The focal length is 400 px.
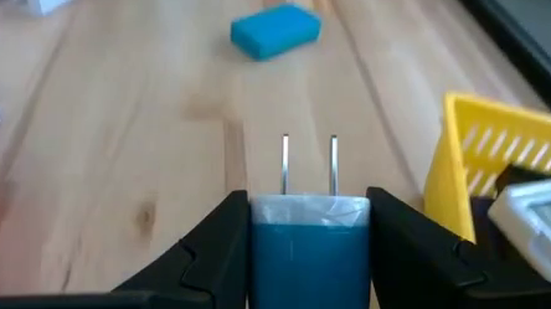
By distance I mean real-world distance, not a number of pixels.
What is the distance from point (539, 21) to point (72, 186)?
2756 millimetres

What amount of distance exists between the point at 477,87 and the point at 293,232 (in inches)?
10.51

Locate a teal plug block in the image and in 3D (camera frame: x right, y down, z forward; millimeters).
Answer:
[308,271], at (7, 26, 90)

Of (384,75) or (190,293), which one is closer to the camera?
(190,293)

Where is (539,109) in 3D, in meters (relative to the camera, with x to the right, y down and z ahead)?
(0.194, -0.033, 0.293)

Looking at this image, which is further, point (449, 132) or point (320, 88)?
point (320, 88)

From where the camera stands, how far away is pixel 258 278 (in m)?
0.09

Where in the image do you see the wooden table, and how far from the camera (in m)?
(168, 135), 0.226 m

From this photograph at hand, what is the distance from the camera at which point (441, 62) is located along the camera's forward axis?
0.32 meters

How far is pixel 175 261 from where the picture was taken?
0.07 m

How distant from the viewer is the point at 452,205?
15.6cm

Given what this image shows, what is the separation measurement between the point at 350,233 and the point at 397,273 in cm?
1.4

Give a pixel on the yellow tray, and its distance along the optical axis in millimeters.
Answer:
(529, 161), 198 millimeters

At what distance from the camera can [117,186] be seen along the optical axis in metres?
0.20

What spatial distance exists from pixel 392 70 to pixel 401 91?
2.5 centimetres

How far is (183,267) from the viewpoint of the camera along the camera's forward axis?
6.7cm

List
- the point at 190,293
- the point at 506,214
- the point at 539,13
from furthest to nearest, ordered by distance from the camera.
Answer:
1. the point at 539,13
2. the point at 506,214
3. the point at 190,293

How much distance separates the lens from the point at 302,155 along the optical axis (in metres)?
0.23

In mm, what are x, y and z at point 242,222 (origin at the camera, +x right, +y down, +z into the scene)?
(-7, 14, 87)

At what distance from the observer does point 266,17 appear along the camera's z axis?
0.30 meters
